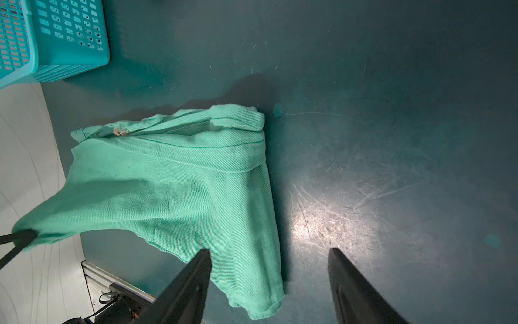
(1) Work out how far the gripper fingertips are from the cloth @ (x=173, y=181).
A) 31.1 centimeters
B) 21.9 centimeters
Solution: B) 21.9 centimeters
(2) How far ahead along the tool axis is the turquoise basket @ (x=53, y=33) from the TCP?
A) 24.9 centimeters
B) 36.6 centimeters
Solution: A) 24.9 centimeters
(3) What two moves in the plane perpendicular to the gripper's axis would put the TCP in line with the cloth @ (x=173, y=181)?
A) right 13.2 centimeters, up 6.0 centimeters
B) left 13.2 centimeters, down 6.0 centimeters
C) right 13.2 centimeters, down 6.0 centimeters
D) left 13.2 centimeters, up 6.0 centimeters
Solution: B) left 13.2 centimeters, down 6.0 centimeters
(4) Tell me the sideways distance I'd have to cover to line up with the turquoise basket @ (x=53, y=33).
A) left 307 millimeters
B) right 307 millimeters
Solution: A) left 307 millimeters
